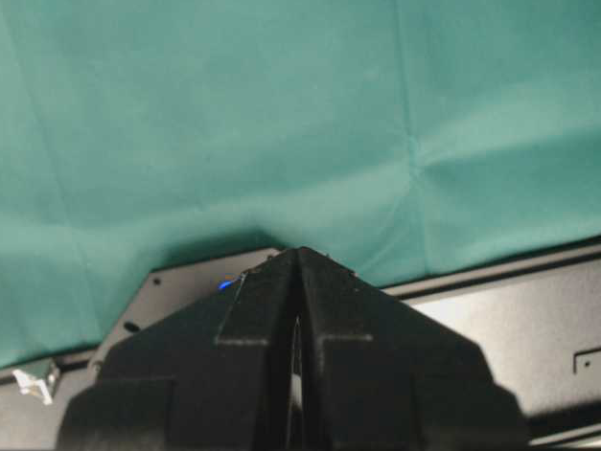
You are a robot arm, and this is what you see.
Measured from the camera, the farther of the black plate at (532, 314) and point (397, 131) is the black plate at (532, 314).
A straight line from the black plate at (532, 314) to point (324, 153) would be 21.5 cm long.
In camera coordinates, point (98, 33) has a depth of 37.6 cm.
Point (588, 94) has a depth from the camera of 42.6 cm.
Comparing how far point (484, 219) and point (562, 396) are from the camera, the nearer is point (484, 219).
The vector from point (484, 219) to point (397, 131) has a length of 9.5 cm.
Point (324, 153) appears at a camera distance of 42.0 cm.
